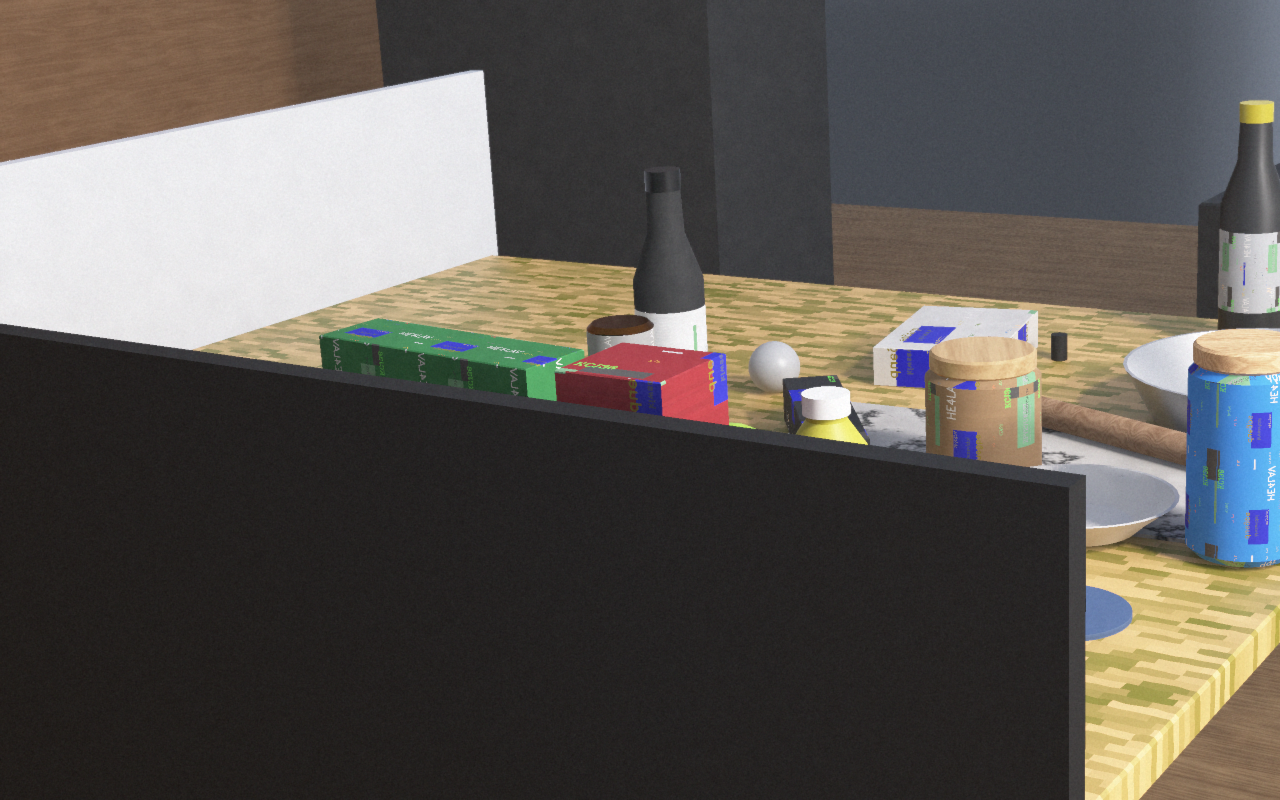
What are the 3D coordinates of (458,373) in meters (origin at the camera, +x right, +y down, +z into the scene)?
(-0.125, -0.018, 1.345)

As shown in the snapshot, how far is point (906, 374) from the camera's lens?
1778mm

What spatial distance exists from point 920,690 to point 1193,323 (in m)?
1.07

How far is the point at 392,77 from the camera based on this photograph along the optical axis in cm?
404.9

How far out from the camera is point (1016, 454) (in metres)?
1.46

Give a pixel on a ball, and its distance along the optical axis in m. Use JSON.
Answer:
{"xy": [773, 366], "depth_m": 1.764}

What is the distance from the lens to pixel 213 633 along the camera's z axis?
4.265 ft

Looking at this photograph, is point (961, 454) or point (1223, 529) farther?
point (961, 454)

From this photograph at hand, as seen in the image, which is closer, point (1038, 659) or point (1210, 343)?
point (1038, 659)

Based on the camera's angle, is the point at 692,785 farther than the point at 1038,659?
Yes

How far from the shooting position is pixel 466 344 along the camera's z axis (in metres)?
1.38

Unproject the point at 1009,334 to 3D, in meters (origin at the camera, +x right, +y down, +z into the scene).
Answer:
(0.341, -0.060, 1.798)

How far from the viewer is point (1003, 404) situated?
1450 mm

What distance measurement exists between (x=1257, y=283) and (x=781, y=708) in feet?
3.11

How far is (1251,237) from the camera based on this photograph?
1788 mm

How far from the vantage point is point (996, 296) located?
208.99 inches

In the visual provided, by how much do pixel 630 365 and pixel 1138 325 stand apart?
0.96m

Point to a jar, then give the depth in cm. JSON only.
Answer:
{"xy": [984, 400], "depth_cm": 144.9}

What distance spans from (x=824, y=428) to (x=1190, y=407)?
0.28 m
